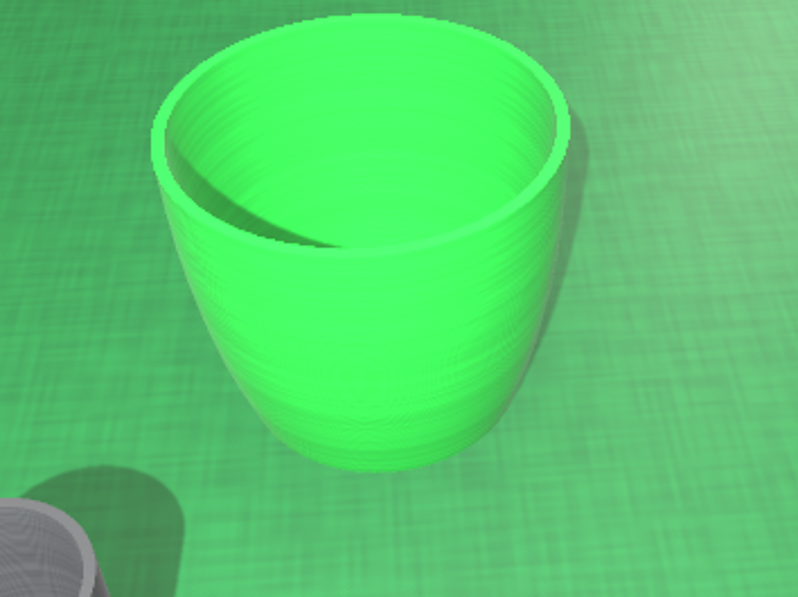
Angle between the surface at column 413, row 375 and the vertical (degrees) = 7
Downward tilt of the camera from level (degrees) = 42
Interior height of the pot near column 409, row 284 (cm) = 8.4
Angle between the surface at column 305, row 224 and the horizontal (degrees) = 79
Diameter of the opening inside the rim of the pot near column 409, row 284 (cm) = 9.8
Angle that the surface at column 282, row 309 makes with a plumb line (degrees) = 2
